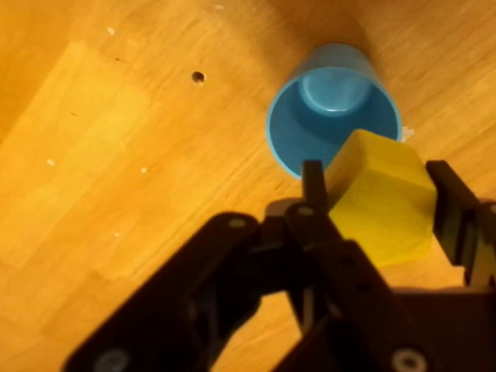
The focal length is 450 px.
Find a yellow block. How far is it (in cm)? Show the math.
Position in the image: (381, 187)
Edge pixels: (336, 154), (430, 239)
Span in the image = √((430 − 336)² + (239 − 154)²) = 127 px
Physical span ≈ 4.6 cm
Distance from the camera = focal length × physical span ÷ span in the image = 450 × 4.6 ÷ 127 = 16.3 cm
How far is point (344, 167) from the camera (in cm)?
16.4
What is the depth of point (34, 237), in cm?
45.9
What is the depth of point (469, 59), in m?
0.31
